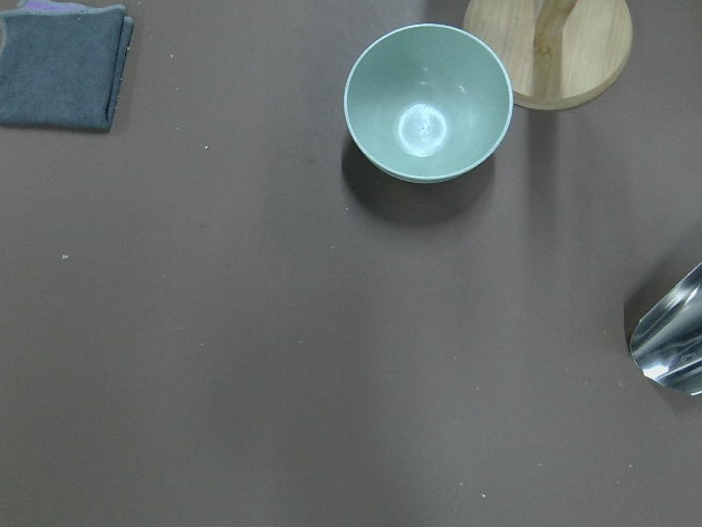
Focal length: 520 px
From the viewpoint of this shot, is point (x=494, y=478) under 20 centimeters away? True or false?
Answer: False.
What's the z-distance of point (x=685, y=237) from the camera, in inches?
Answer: Its depth is about 16.9 inches.
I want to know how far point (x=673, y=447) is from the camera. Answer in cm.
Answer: It's roughly 40.4 centimeters from the lens.
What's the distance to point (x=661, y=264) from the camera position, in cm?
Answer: Point (x=661, y=264) sits about 42.8 centimeters away.
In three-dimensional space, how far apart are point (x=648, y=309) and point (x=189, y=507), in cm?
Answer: About 41.1 centimeters apart.
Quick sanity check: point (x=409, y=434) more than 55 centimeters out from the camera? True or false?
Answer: False.
